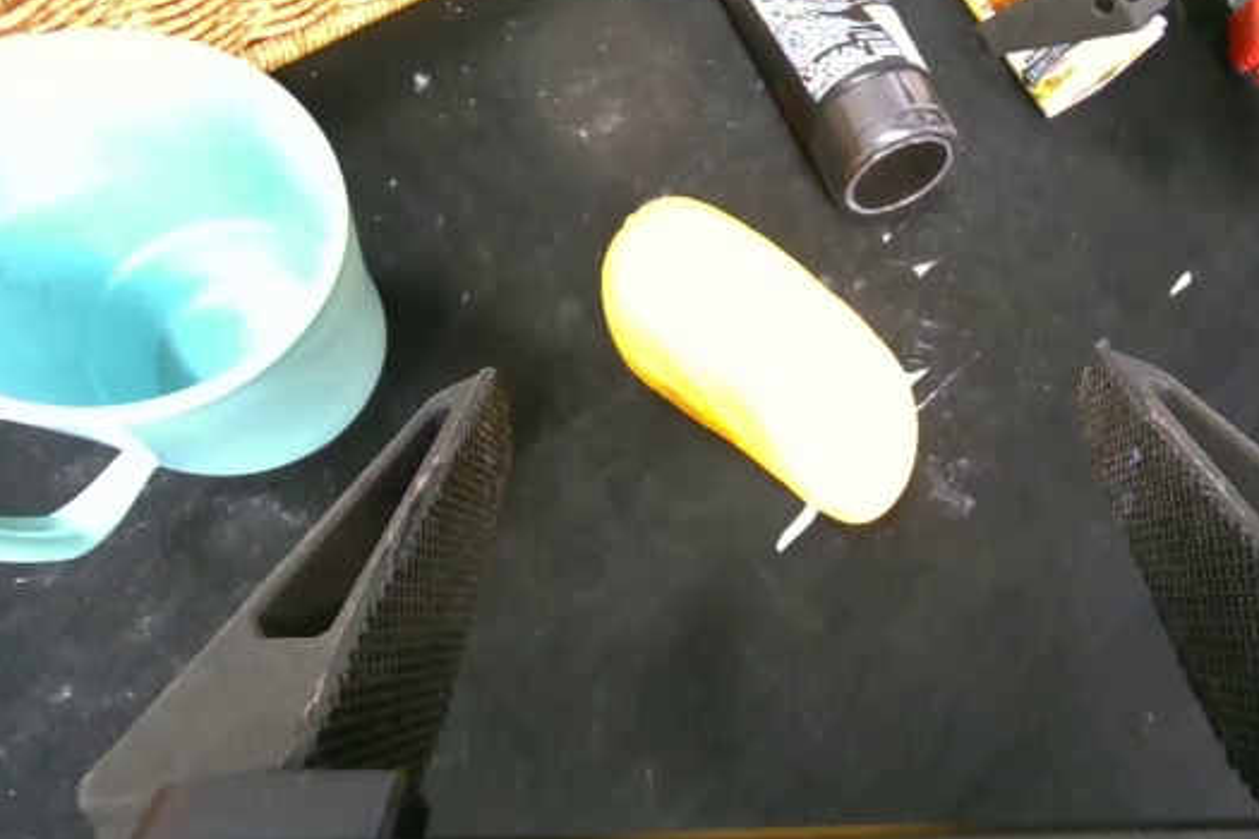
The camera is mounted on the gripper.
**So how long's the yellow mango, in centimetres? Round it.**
11 centimetres

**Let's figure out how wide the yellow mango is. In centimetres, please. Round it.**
5 centimetres

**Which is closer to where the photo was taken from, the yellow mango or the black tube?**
the yellow mango

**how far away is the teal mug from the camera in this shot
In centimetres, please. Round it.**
23 centimetres

